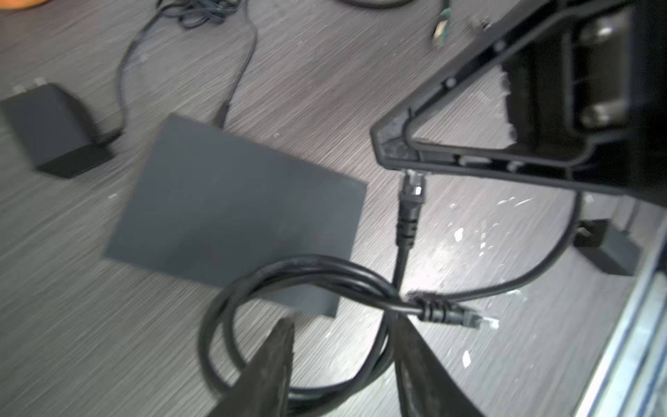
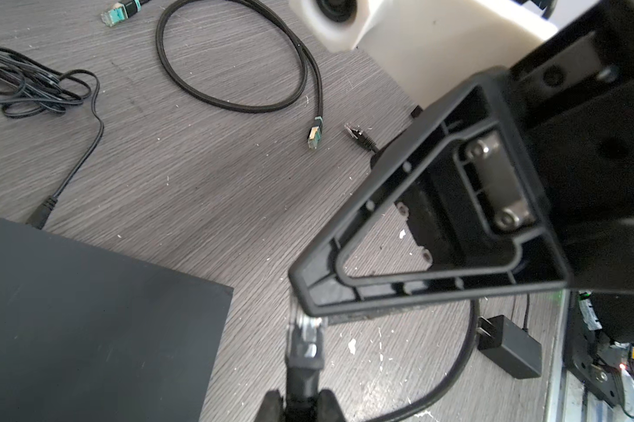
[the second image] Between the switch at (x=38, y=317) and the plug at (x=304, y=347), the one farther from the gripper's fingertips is the switch.
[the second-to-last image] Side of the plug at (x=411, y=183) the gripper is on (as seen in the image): left
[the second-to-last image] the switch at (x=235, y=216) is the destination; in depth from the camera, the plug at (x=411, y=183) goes farther
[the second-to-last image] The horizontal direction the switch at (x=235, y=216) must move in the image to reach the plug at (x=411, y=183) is right.
